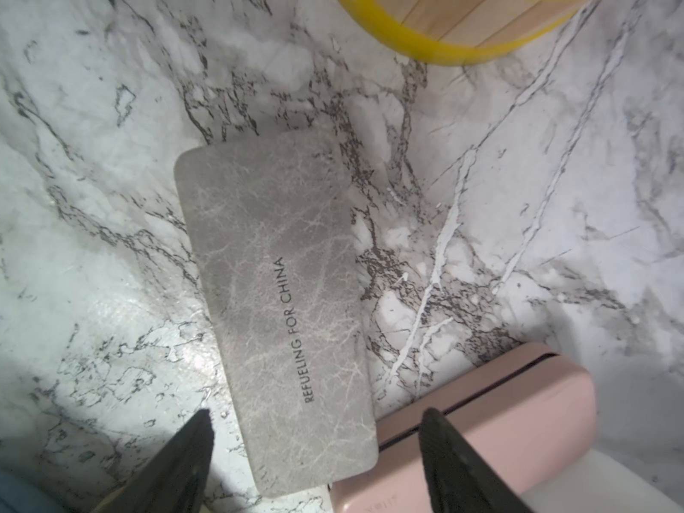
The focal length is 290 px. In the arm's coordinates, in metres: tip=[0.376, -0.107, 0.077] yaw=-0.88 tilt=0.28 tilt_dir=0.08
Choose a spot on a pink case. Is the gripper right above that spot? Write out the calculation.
Pink case: at (514, 400)
Going straight down, the gripper lands at: (297, 361)
Gap right in the picture: about 0.119 m
Gap up in the picture: about -0.036 m
Picture right, in the arm's axes = (cos(yaw), sin(yaw)) = (cos(-0.88), sin(-0.88)) = (0.637, -0.771)
Picture up, in the arm's axes = (-sin(yaw), cos(yaw)) = (0.771, 0.637)
Move = gap right * picture right + gap up * picture up = 0.119 * (0.637, -0.771) + (-0.036) * (0.771, 0.637) = (0.048, -0.115) m
Target = tip + move = (0.376, -0.107) + (0.048, -0.115) = (0.424, -0.222) m
Length of the move = sqrt(0.048^2 + (-0.115)^2) = 0.125 m
Lined up (within 0.02 m)? 0.125 >= 0.02, so no
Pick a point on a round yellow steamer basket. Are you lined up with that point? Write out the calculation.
Round yellow steamer basket: at (456, 43)
Going straight down, the gripper lands at: (297, 361)
Gap right in the picture: about 0.074 m
Gap up in the picture: about 0.128 m
Picture right, in the arm's axes = (cos(yaw), sin(yaw)) = (cos(-0.88), sin(-0.88)) = (0.637, -0.771)
Picture up, in the arm's axes = (-sin(yaw), cos(yaw)) = (0.771, 0.637)
Move = gap right * picture right + gap up * picture up = 0.074 * (0.637, -0.771) + 0.128 * (0.771, 0.637) = (0.146, 0.024) m
Target = tip + move = (0.376, -0.107) + (0.146, 0.024) = (0.522, -0.083) m
Length of the move = sqrt(0.146^2 + 0.024^2) = 0.148 m
Lined up (within 0.02 m)? 0.148 >= 0.02, so no
